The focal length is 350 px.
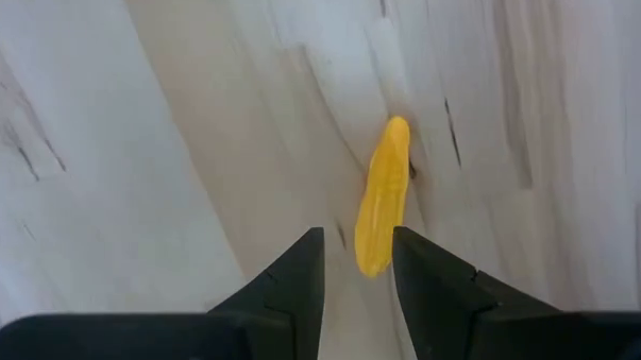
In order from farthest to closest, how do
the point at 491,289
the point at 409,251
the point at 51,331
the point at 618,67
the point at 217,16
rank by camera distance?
the point at 618,67, the point at 217,16, the point at 409,251, the point at 491,289, the point at 51,331

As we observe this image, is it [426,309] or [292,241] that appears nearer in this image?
[426,309]

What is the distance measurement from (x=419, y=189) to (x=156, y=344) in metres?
0.13

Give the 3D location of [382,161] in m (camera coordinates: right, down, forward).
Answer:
(0.024, -0.007, 0.133)

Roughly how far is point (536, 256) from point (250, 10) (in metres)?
0.17

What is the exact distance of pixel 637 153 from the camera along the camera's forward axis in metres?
0.15

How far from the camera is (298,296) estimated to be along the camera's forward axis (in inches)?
2.50

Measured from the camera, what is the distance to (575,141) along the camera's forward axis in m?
0.15

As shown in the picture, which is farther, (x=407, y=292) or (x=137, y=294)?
(x=137, y=294)

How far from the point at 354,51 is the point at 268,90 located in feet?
0.12

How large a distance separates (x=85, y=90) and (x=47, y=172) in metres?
0.04

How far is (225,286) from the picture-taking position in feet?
0.48

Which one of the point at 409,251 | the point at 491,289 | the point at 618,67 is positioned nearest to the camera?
the point at 491,289

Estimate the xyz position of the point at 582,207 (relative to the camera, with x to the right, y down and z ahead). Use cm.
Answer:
(12.2, 1.3, 15.8)

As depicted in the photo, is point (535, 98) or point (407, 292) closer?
point (407, 292)

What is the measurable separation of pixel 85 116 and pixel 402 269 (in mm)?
122

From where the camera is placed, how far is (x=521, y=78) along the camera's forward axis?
0.14 meters

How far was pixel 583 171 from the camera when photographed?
15.3 centimetres

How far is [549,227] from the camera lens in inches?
6.23

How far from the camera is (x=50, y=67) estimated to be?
12.1 centimetres

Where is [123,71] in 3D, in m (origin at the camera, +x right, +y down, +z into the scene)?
(-0.070, -0.039, 0.124)

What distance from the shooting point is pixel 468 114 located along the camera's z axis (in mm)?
141

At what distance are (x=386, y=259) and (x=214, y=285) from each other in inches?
2.90
